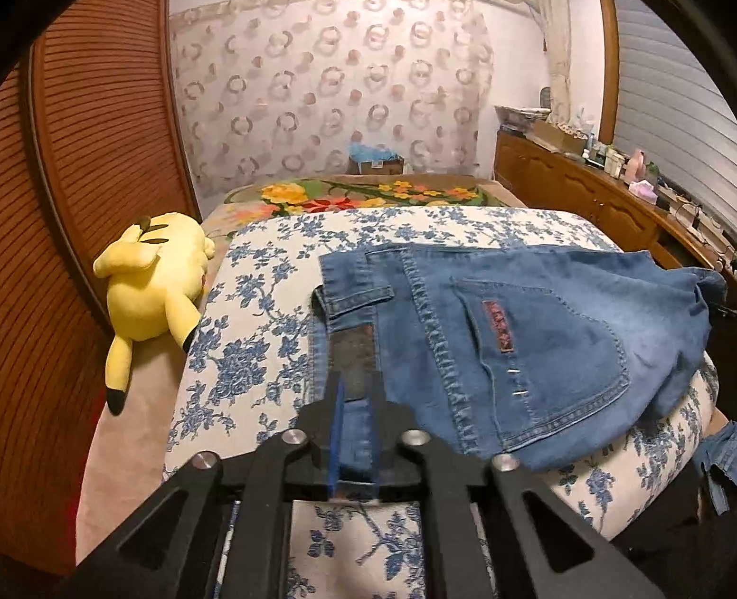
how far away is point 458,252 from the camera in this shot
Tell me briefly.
It's about 28.2 cm away.

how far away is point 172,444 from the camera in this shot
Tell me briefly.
It's about 16.1 cm away.

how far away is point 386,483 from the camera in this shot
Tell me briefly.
It's about 6.0 cm away.

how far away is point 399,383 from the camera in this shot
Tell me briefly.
It's about 18.6 cm away.

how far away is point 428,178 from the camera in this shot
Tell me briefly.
It's about 138.8 cm away.

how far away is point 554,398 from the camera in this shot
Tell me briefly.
It's about 16.0 cm away.

